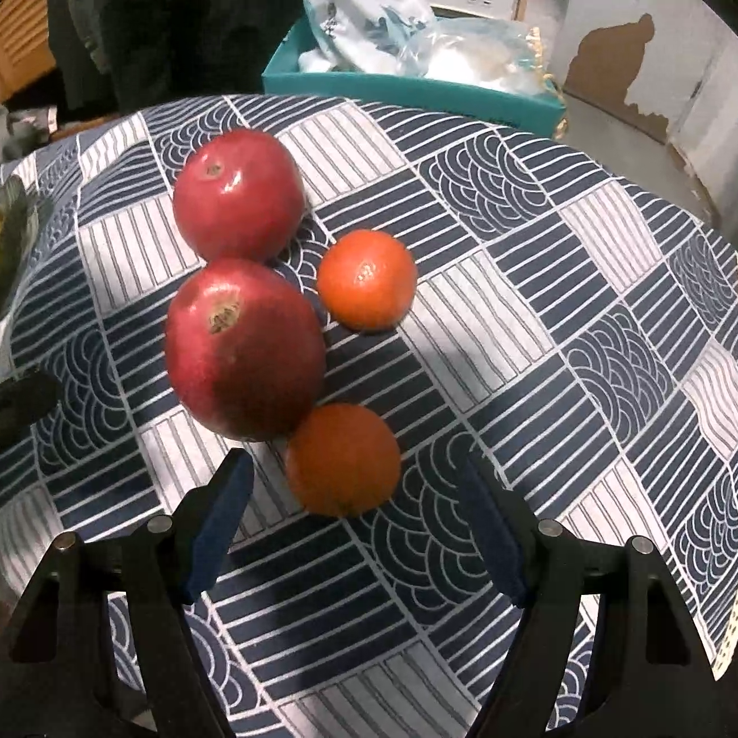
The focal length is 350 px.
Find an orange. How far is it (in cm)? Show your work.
Location: (342, 460)
Endpoints: (285, 460), (400, 460)
Apparent span = 400 - 285 = 115 px
Physical span ≈ 4.2 cm
Distance from the camera = focal length * physical span / apparent span = 350 * 4.2 / 115 = 12.8 cm
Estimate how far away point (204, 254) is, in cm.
16.1
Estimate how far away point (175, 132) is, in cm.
21.1
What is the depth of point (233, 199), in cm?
13.9
